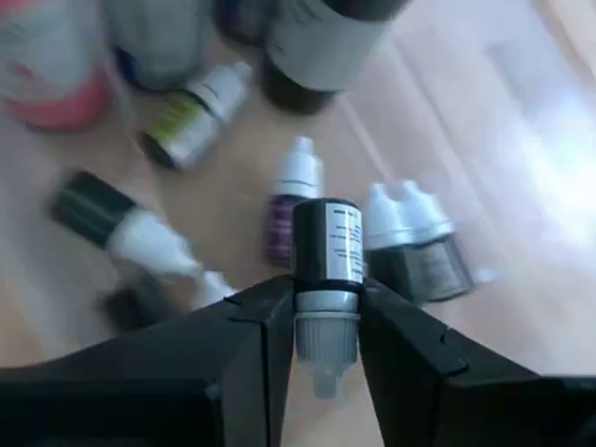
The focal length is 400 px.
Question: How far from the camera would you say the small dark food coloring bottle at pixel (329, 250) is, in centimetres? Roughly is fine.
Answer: 10 cm, roughly.

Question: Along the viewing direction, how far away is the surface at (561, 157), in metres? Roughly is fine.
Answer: The depth is 0.20 m.

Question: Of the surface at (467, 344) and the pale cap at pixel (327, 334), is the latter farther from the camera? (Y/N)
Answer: Y

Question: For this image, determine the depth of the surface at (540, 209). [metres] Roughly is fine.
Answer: Around 0.19 m.

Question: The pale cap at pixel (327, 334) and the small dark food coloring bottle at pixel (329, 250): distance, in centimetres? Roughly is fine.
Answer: About 2 cm.

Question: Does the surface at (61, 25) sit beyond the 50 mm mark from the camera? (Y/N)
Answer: Y

